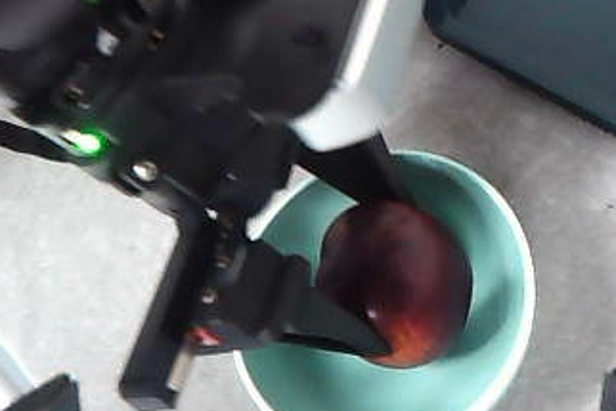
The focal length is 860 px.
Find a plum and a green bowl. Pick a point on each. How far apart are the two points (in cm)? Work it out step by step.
Plum: pixel (395, 270), depth ≈ 30.4 cm
Green bowl: pixel (349, 406), depth ≈ 33.9 cm
Difference in the image plane ≈ 5.9 cm
Depth difference = 33.9 − 30.4 = 3.5 cm
Total distance = √(difference in the image plane² + depth difference²) = √(5.9² + 3.5²) = 6.9 cm
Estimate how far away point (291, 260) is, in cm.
26.9
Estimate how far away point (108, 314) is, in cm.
42.9
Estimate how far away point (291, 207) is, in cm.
35.0
